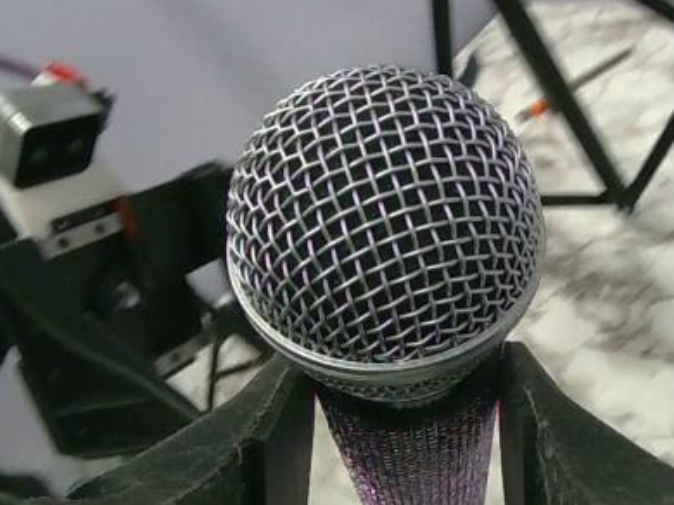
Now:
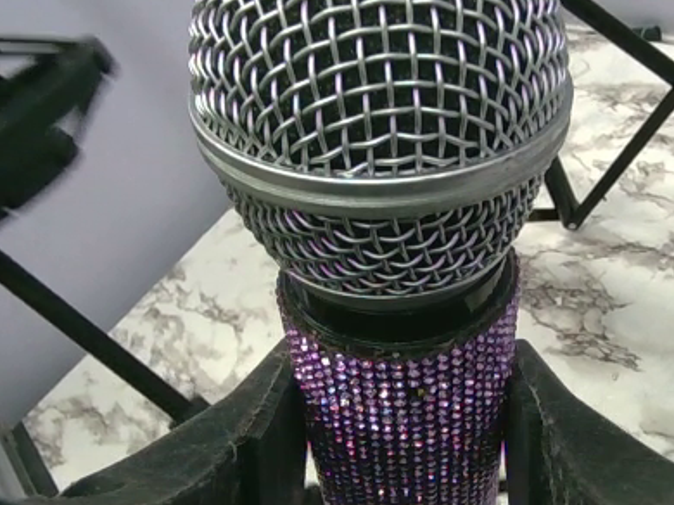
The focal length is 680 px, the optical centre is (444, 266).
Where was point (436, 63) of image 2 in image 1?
moved
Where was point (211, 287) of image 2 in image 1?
hidden
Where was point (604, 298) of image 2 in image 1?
[651, 289]
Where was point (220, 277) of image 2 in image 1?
hidden
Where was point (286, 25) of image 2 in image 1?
moved
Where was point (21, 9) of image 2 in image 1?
[118, 21]
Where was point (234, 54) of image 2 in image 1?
moved
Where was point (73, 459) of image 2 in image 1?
hidden
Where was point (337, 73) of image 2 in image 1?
moved
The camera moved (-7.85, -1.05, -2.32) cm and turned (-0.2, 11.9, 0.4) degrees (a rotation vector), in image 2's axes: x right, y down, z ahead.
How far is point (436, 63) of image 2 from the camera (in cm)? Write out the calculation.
Match in image 1: it moved, so can't triangulate
Estimated depth ≈ 7.5 cm
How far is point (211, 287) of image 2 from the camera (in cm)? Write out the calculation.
Match in image 1: hidden, so can't triangulate
Estimated depth ≈ 74.6 cm
